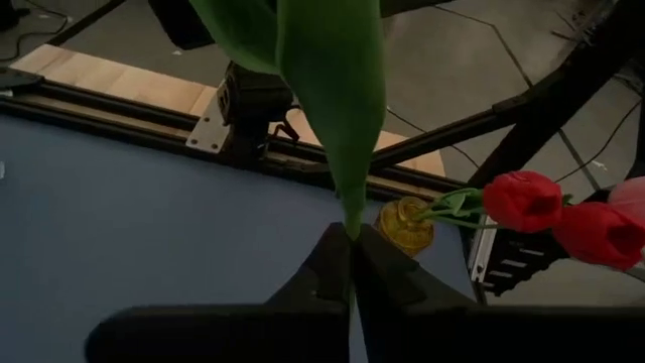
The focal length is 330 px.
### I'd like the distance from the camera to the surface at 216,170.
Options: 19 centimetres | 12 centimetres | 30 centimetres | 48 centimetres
48 centimetres

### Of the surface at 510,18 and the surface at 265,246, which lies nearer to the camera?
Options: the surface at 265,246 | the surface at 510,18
the surface at 265,246

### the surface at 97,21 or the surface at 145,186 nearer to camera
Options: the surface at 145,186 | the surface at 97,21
the surface at 145,186

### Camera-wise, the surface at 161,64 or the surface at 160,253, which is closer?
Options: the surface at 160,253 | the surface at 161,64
the surface at 160,253

